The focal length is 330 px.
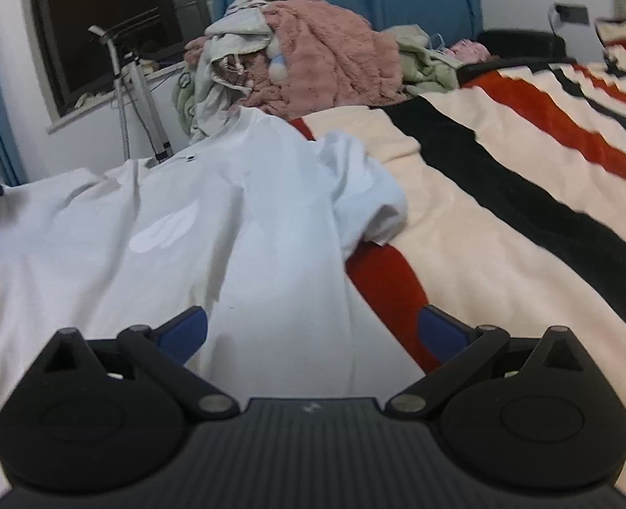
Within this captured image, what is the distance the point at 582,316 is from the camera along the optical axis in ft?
0.509

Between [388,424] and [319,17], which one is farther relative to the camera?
[319,17]

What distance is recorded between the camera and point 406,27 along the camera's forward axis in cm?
119.5

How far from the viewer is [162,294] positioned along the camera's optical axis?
0.231 metres

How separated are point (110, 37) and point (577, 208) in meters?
1.422

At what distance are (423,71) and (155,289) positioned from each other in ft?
3.781

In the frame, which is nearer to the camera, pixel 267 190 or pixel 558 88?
pixel 267 190

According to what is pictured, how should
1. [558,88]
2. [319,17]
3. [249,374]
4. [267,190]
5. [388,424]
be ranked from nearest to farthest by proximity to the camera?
[388,424] → [249,374] → [267,190] → [558,88] → [319,17]

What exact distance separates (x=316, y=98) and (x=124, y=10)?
1266 mm

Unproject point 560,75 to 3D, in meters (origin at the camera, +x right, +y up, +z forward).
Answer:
(0.519, 0.360, 0.462)

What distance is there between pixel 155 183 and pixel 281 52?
2.306 feet

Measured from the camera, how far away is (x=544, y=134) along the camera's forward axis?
343mm

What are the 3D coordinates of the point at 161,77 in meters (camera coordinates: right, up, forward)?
(-0.684, 0.781, 1.209)

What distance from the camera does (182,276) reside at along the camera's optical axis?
243 mm

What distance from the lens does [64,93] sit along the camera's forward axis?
1.203 metres

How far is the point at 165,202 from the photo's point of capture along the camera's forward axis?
363mm

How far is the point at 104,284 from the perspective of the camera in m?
0.263

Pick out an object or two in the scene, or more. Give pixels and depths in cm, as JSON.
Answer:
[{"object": "striped blanket", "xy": [506, 186], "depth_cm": 29.1}, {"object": "white shirt", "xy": [184, 221], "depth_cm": 31.7}]
